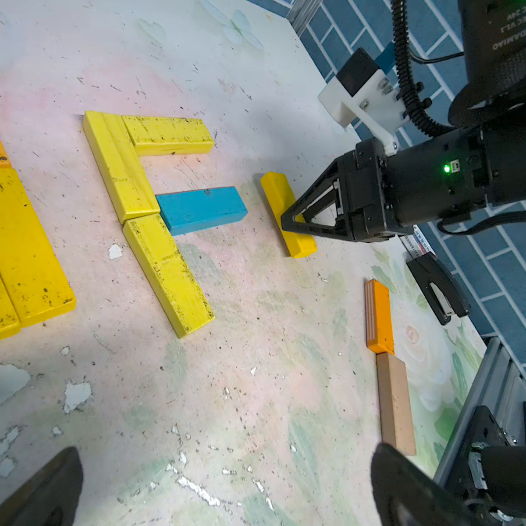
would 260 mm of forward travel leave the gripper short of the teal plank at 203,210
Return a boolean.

false

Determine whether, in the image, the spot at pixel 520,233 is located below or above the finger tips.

above

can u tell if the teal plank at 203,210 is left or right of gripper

left

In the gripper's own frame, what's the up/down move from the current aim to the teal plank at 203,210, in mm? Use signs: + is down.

-24

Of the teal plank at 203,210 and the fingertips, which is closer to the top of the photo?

the teal plank at 203,210

